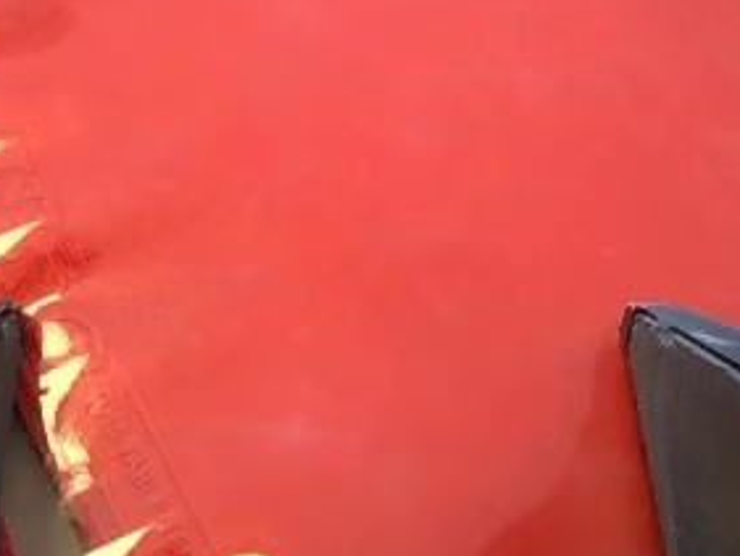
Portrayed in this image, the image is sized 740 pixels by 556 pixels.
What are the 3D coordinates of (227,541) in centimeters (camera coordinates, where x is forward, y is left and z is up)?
(11.3, 1.6, -2.9)

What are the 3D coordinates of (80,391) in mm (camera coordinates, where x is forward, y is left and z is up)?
(116, 33, -13)

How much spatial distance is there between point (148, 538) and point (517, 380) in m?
0.047

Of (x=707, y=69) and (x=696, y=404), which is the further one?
(x=707, y=69)

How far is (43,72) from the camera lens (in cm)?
12.8

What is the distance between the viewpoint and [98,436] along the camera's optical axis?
11.4 centimetres

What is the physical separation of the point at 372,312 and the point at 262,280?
0.54 inches

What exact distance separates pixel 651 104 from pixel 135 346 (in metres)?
0.075

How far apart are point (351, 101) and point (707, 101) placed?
0.048 meters

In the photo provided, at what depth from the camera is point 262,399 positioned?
119 millimetres

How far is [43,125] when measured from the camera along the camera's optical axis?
12.6cm

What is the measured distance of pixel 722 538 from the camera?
10.0cm

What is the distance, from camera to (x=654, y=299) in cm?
13.3

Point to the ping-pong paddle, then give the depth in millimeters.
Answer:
(414,75), 138 millimeters

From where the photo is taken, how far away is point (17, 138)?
12.5 centimetres

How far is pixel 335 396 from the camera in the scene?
0.397ft
